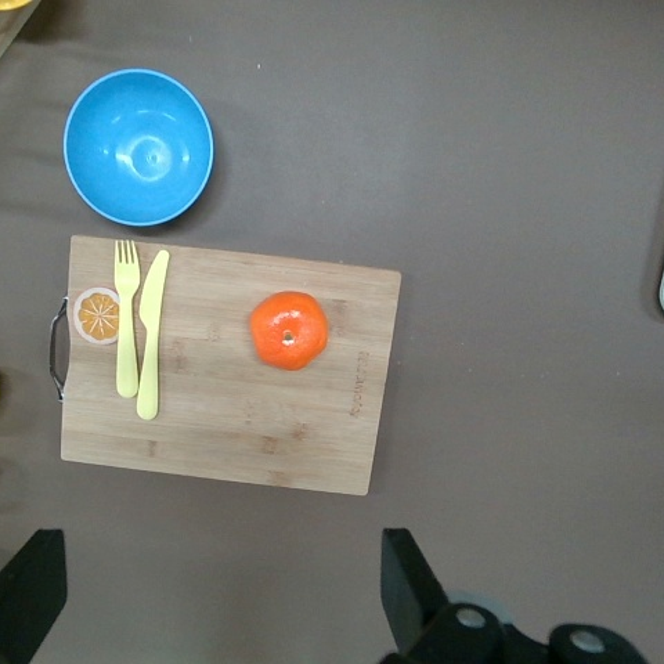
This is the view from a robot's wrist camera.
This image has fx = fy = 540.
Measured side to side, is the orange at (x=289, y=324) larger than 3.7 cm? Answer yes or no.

Yes.

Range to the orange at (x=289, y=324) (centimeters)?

Roughly 47.9 cm.

